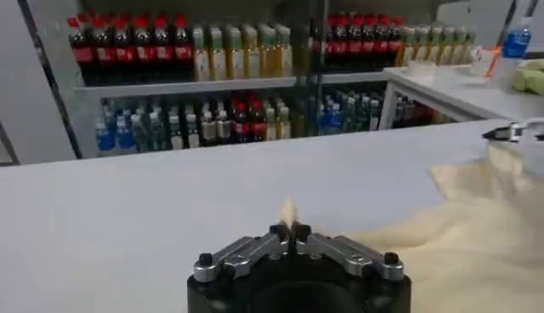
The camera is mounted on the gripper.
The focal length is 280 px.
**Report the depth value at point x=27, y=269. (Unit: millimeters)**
275

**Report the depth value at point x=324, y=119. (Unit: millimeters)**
1378

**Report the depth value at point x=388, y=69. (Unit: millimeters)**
1148

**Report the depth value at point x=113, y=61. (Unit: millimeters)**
1063

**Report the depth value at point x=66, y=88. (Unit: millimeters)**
1013

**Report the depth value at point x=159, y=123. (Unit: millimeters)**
1187

